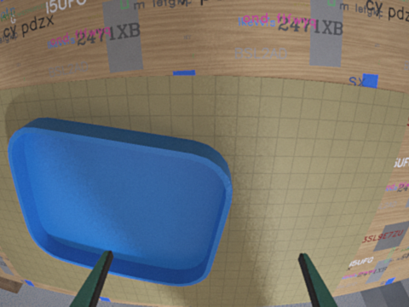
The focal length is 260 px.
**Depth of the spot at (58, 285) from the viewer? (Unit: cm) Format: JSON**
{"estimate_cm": 38.3}

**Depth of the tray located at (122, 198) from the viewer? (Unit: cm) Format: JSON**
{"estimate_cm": 27.4}

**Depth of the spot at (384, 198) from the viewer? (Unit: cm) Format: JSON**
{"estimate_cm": 27.2}

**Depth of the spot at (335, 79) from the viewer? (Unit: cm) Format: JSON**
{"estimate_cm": 21.1}

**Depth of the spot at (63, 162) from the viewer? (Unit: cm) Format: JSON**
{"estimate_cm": 25.6}

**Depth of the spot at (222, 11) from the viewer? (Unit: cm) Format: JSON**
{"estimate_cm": 19.0}

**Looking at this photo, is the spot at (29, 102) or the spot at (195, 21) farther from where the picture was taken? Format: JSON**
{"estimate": "spot at (29, 102)"}

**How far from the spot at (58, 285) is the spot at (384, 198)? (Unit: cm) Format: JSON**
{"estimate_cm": 54.3}

